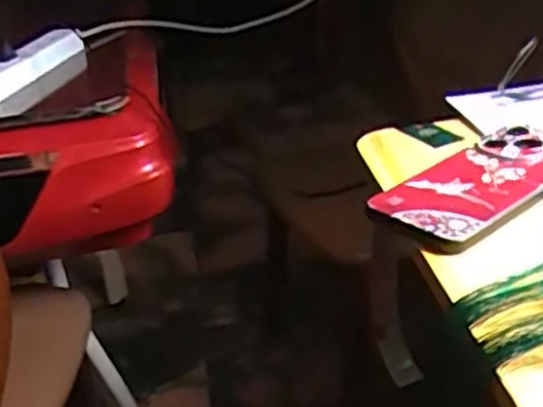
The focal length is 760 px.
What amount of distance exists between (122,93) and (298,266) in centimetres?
76.3

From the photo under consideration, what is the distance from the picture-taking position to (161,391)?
59.36 inches

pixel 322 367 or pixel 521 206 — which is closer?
pixel 521 206

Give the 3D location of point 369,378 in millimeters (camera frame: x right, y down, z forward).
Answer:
(188, 334, 1443)

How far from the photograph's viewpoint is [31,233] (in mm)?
897

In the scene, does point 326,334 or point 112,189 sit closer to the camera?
point 112,189

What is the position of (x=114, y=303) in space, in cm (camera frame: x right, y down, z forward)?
(-36.8, 23.5, 179.0)

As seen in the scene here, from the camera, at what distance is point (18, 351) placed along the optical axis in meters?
1.11

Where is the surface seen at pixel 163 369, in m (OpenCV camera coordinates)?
(-0.242, 0.371, 1.701)

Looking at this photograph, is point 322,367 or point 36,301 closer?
point 36,301

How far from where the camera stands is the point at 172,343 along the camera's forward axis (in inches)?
66.24

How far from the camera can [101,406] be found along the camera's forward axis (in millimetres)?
1493

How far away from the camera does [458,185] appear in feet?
1.65

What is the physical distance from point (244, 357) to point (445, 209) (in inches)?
46.47

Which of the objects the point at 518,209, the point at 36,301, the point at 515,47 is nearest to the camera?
the point at 518,209

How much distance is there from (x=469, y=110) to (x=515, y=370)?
34.3 centimetres

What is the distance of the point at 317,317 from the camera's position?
1582 mm

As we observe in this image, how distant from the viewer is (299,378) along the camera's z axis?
1516mm

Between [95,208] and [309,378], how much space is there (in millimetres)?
734

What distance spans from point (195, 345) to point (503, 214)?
4.136 ft

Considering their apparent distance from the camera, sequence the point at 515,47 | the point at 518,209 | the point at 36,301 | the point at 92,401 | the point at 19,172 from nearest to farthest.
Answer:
the point at 518,209
the point at 19,172
the point at 36,301
the point at 515,47
the point at 92,401

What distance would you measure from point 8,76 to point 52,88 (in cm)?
6.9

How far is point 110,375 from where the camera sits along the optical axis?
121.6 centimetres
